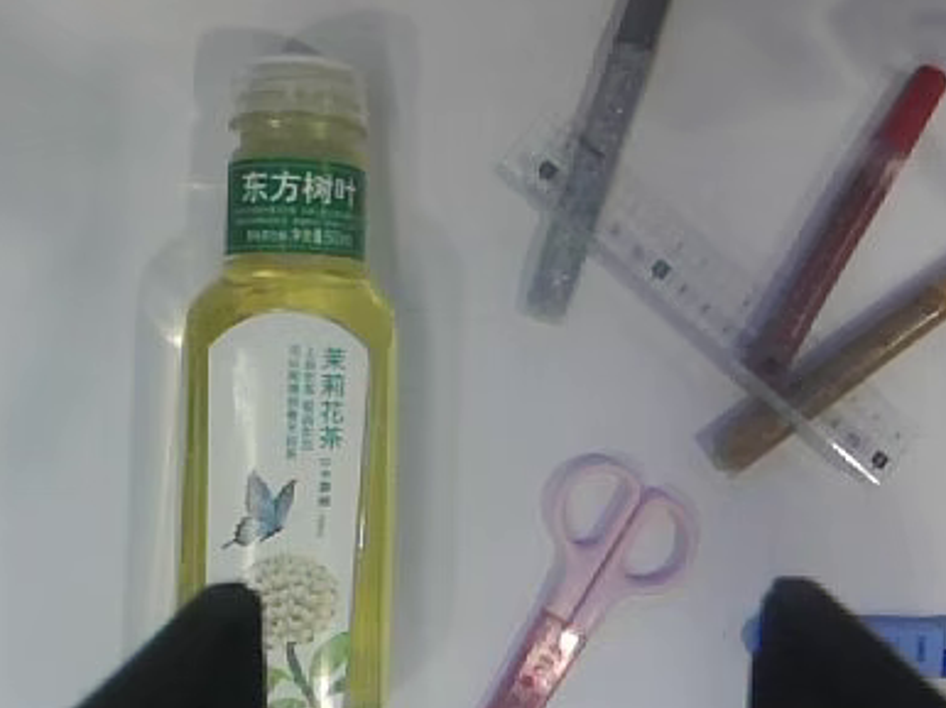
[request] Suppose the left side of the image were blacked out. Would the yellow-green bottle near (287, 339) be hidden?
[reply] yes
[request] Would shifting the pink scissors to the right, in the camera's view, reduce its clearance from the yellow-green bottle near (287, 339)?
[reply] no
